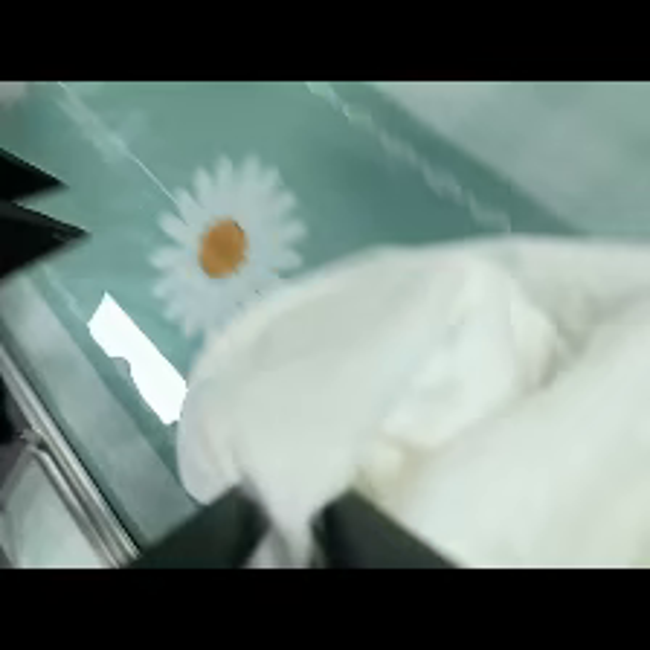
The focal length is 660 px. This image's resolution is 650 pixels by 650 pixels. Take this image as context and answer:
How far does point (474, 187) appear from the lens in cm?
34.2

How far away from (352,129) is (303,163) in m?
0.035

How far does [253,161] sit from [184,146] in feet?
0.201

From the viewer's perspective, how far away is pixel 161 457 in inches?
17.92

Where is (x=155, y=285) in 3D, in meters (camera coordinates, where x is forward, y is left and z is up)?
(0.457, 0.087, 0.052)

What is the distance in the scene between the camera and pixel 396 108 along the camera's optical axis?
0.366 meters

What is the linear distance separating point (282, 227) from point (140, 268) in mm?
119

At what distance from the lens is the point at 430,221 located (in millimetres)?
353

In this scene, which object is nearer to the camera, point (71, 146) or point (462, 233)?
point (462, 233)

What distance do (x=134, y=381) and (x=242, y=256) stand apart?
4.85 inches

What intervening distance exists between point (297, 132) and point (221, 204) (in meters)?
0.067

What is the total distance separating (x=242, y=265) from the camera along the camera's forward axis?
41.6cm

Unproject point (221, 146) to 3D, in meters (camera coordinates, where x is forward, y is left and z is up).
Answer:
(0.427, 0.039, 0.138)

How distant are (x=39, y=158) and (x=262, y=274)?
0.253 metres

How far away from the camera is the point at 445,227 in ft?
1.144

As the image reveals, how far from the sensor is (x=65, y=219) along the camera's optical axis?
0.517 metres

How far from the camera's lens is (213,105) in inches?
17.01

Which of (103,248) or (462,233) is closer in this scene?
(462,233)

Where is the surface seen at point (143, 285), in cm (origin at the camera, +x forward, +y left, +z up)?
(46.2, 9.6, 5.2)

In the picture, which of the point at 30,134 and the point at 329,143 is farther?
the point at 30,134

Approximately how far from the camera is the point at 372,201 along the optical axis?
1.216 feet
